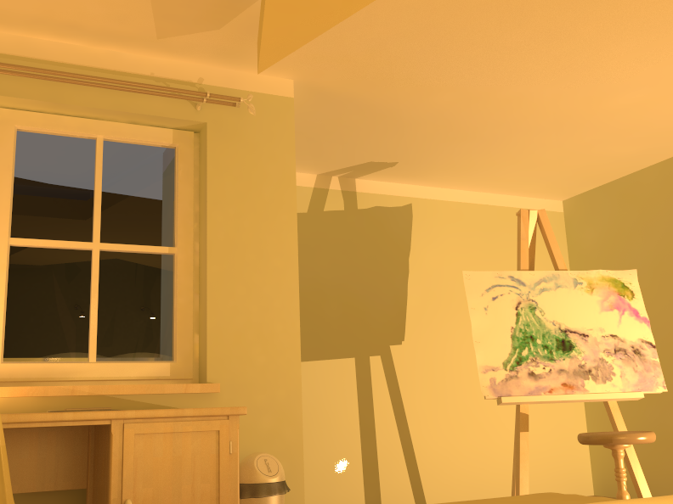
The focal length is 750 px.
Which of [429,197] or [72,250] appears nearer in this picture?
[72,250]

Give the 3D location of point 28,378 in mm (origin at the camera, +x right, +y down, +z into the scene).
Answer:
(-1313, 542, 3222)

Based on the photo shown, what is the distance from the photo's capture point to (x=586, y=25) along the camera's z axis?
3482 millimetres

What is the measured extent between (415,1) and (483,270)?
10.0 ft

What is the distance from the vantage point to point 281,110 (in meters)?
3.87

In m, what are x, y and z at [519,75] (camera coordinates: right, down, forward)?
(0.97, -0.93, 3.99)

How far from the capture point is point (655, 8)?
336cm

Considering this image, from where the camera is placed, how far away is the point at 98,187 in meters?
3.53

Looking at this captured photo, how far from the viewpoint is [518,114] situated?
14.8ft

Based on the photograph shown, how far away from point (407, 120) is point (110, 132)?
5.85 ft

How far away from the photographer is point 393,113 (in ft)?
14.5

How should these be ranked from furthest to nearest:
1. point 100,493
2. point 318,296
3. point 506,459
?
point 506,459, point 318,296, point 100,493

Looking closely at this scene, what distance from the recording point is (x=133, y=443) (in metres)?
2.56

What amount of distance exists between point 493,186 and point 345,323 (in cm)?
167

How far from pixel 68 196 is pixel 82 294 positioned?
1.51 feet

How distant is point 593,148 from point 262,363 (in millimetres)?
2923

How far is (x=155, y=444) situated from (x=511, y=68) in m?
2.57

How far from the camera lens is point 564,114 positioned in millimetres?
4525

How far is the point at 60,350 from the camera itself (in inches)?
131

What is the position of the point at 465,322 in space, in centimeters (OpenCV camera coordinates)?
(98, 54, 574)

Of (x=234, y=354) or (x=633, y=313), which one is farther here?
(x=633, y=313)

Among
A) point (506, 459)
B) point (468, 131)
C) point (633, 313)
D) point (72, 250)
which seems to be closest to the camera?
point (72, 250)
